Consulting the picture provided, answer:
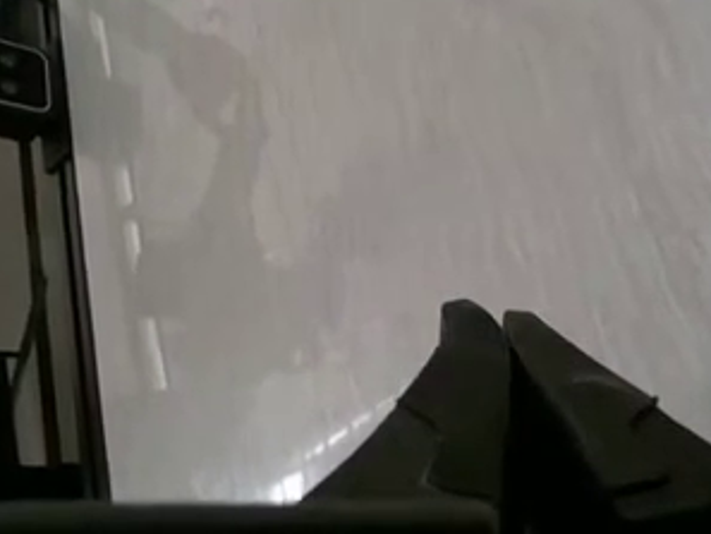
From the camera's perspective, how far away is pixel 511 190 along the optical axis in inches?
9.59

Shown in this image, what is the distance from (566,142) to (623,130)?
1.9cm

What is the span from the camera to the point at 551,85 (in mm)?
237

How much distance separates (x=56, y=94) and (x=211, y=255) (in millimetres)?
180

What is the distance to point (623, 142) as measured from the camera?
21.8 centimetres

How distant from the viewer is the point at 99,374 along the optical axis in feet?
1.294

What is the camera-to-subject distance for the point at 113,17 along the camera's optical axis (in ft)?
1.405

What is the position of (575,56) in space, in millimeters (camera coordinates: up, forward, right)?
(66, 232, 69)

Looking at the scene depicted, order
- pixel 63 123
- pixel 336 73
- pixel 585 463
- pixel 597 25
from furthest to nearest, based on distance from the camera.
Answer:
pixel 63 123, pixel 336 73, pixel 597 25, pixel 585 463

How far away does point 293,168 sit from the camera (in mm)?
315

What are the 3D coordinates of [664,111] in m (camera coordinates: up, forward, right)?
(0.045, 0.211, 0.089)

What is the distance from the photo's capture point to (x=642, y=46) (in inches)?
8.53

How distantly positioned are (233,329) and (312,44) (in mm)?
123

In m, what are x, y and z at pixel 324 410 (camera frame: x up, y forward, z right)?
(-0.052, 0.290, -0.011)

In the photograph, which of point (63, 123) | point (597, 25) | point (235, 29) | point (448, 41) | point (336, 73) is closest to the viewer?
point (597, 25)

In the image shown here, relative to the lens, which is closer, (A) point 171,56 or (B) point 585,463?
(B) point 585,463

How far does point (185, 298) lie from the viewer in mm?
355

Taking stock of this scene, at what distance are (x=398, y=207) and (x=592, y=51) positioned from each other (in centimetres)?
8.7

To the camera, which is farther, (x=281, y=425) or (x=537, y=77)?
(x=281, y=425)

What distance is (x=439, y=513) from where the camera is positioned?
0.117 ft

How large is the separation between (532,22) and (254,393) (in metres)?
0.178

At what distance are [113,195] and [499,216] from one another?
0.234 metres

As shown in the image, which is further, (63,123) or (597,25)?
(63,123)
